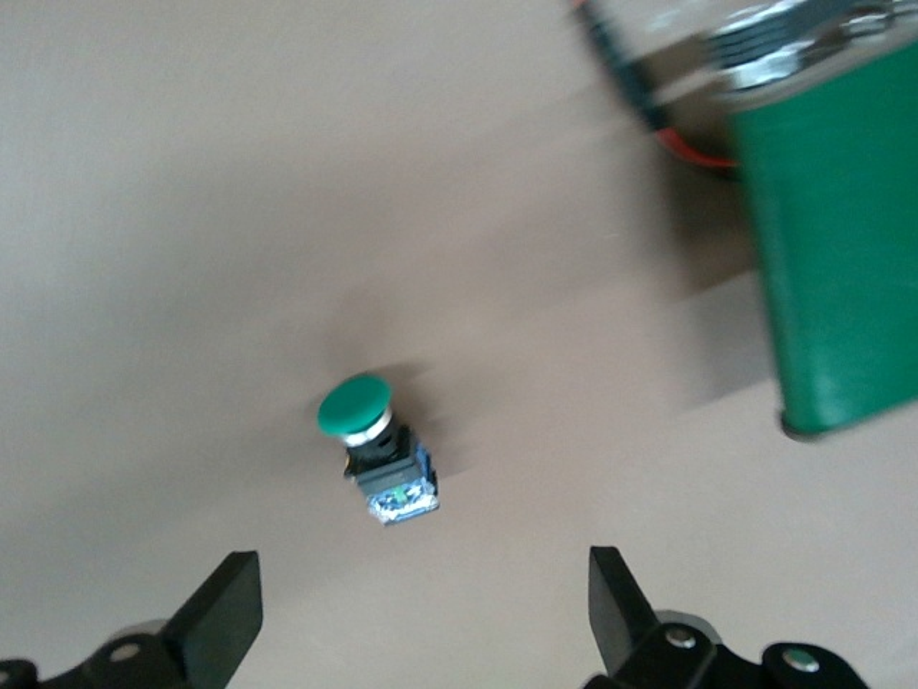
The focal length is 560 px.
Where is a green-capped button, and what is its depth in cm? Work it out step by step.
Location: (359, 401)
Edge pixels: (326, 432), (380, 379)
Apparent size = sqrt((380 - 326)^2 + (432 - 379)^2) = 76 px
Real size: about 3.7 cm
Distance = focal length * real size / apparent size = 560 * 3.7 / 76 = 27.3 cm
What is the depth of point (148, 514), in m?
0.315
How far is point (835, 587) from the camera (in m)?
0.414
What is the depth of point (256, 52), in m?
0.214
